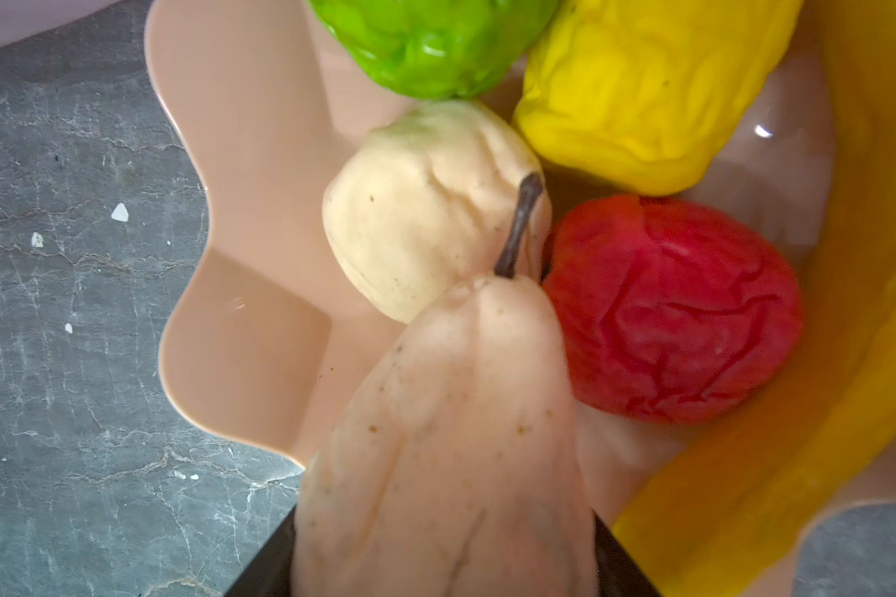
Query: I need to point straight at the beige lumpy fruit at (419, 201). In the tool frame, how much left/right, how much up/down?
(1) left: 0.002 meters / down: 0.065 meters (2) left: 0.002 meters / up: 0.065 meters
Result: (2)
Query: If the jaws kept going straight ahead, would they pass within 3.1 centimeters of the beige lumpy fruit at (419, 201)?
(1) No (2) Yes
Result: (1)
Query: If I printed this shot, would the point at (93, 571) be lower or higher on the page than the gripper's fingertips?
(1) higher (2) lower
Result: (2)
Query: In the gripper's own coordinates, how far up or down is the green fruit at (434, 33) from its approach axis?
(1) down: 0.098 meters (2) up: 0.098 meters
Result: (2)
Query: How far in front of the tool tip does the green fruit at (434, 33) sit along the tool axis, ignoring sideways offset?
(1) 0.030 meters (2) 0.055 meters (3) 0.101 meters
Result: (1)
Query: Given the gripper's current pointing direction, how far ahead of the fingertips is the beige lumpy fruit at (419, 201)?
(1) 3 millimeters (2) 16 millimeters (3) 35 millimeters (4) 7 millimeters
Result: (3)
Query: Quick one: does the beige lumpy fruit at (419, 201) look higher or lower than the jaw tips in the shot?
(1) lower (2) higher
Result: (2)
